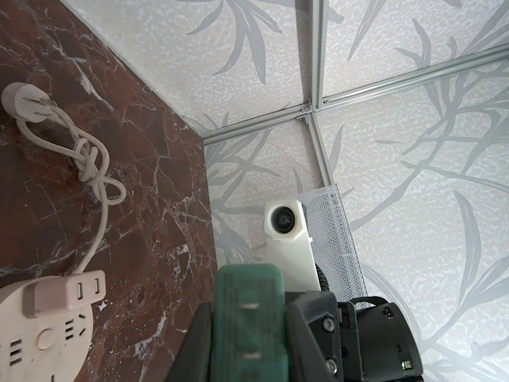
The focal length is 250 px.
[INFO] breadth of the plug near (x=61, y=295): 26 mm
